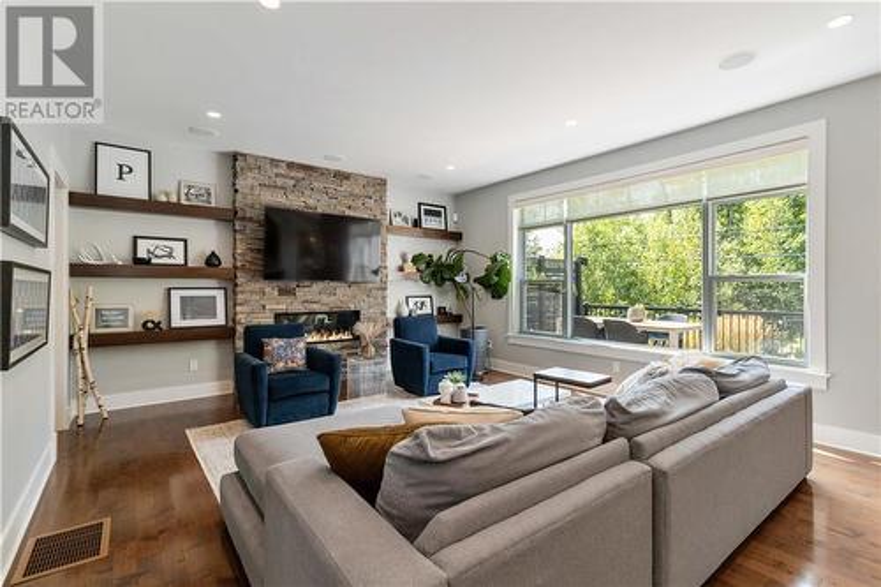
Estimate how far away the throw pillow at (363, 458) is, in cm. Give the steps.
Edge pixels: (318, 434), (411, 434)
True size ≈ 28.0 cm
Size in pixels = 411 − 318 = 93 px
Focal length ≈ 430 px
Distance from the camera = focal length × true size ÷ size in pixels = 430 × 28.0 ÷ 93 = 129.5 cm
